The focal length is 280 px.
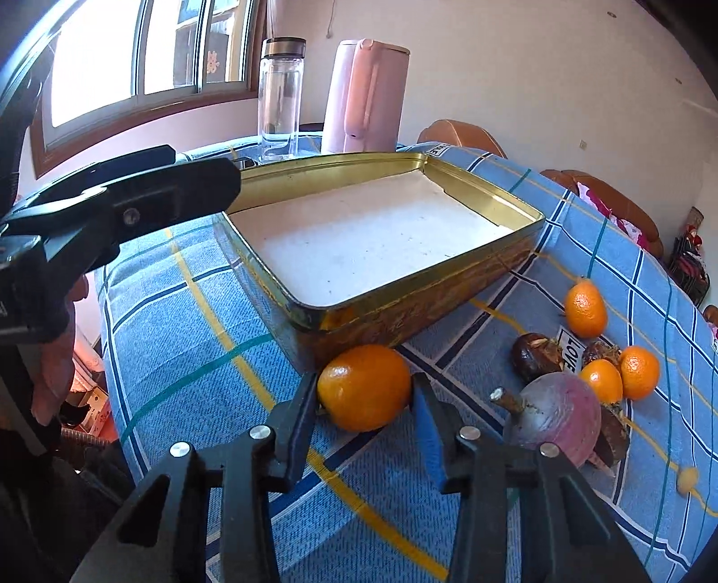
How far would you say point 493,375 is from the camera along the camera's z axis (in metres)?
0.147

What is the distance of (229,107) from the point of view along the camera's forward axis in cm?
119.7

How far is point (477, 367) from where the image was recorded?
0.150 meters

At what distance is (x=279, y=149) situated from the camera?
0.350 meters

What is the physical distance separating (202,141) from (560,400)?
1.765 meters

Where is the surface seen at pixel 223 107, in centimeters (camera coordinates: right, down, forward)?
(-83.1, -120.2, 116.3)

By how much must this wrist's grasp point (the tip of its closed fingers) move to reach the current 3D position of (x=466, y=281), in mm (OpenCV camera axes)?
(65, -54, 37)

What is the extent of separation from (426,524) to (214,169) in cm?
15.1

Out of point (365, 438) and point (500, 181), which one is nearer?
point (365, 438)

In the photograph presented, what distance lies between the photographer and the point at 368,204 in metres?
0.278

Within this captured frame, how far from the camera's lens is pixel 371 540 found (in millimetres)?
80

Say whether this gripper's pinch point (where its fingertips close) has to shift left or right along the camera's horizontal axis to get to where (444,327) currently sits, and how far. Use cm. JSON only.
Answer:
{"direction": "right", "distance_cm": 5.2}

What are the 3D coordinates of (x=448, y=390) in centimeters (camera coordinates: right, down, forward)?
(4.6, 4.4, 13.7)

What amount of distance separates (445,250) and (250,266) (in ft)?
0.553

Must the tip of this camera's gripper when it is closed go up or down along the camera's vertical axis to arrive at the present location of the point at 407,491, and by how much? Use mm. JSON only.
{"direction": "down", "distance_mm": 41}

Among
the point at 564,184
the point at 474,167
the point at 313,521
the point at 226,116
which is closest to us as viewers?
the point at 313,521

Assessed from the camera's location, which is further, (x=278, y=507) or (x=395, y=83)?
(x=395, y=83)

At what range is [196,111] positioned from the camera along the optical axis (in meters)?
1.000

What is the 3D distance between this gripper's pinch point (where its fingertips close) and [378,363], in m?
0.027

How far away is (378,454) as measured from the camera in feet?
0.359

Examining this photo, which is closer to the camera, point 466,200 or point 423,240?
point 423,240

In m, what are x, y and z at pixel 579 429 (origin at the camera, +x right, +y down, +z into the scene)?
(0.088, 0.049, 0.078)

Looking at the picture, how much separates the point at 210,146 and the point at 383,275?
44.2 centimetres

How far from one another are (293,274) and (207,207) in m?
0.112

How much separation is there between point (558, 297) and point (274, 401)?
0.257 metres

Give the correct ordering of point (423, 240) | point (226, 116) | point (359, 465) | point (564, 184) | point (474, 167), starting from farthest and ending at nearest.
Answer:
point (564, 184), point (226, 116), point (474, 167), point (423, 240), point (359, 465)

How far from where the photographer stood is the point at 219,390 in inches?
4.71
